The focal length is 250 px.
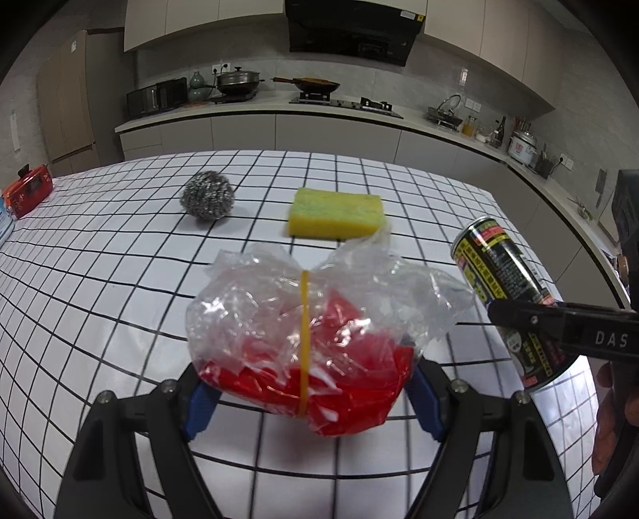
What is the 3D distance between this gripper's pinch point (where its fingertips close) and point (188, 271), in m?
0.14

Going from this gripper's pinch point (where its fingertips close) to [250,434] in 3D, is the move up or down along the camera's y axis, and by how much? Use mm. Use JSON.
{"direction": "down", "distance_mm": 61}

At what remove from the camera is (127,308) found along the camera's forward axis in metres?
0.17

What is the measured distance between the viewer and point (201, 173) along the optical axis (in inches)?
8.97

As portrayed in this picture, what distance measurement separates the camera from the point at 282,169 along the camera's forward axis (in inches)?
14.22

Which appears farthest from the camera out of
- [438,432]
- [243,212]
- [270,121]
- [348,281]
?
[270,121]

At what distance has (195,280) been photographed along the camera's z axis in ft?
0.64

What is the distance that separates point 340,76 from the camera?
1.43 m

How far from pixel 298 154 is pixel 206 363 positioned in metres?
0.42

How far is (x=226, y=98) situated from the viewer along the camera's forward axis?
131.2 centimetres

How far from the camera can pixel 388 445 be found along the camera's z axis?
11.8cm

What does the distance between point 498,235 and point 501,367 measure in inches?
4.43

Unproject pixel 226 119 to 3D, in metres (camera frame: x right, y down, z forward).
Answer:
(-0.548, -0.972, 1.256)

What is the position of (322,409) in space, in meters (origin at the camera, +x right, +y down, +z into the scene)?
(0.003, 0.045, 0.071)

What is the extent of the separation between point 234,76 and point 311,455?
6.314ft

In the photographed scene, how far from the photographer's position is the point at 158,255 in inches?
8.30

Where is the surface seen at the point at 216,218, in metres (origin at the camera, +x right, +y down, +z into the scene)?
(-0.106, -0.060, 0.248)

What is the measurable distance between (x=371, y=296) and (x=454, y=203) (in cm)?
35.4

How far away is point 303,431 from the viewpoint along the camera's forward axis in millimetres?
124

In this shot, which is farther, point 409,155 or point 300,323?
point 409,155

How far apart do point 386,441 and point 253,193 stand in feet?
0.99

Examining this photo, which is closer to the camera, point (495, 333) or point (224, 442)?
point (224, 442)

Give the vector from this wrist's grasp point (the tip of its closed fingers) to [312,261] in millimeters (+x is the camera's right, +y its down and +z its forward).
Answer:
(0, -46, 91)

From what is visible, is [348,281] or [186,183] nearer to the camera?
[348,281]

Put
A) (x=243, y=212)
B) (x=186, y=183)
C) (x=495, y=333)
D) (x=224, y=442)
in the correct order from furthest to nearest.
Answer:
(x=186, y=183), (x=243, y=212), (x=495, y=333), (x=224, y=442)

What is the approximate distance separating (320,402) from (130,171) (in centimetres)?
53.5

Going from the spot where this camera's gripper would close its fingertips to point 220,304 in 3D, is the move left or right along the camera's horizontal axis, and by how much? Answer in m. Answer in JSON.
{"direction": "left", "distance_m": 0.034}
